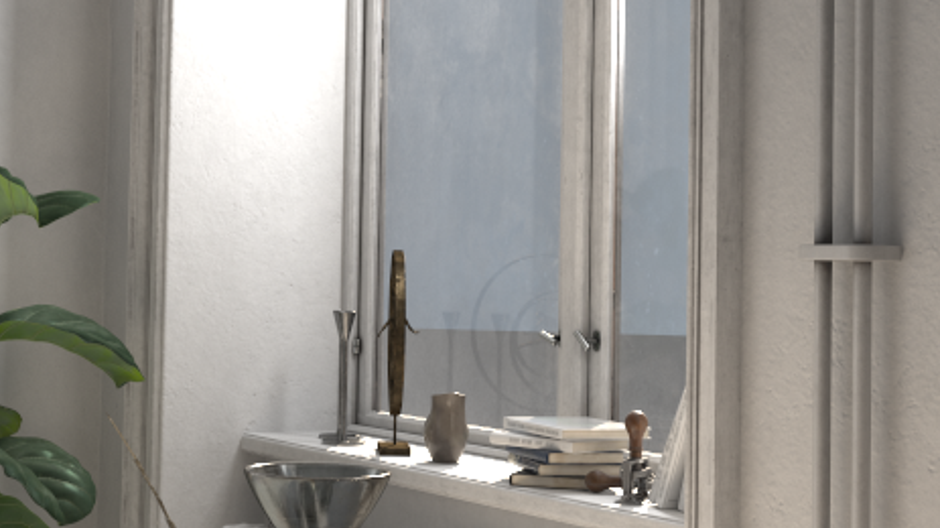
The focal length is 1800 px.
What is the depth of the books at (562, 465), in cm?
328.9
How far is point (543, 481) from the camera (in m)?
3.28
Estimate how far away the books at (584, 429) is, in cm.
327.4
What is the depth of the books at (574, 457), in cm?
328.7
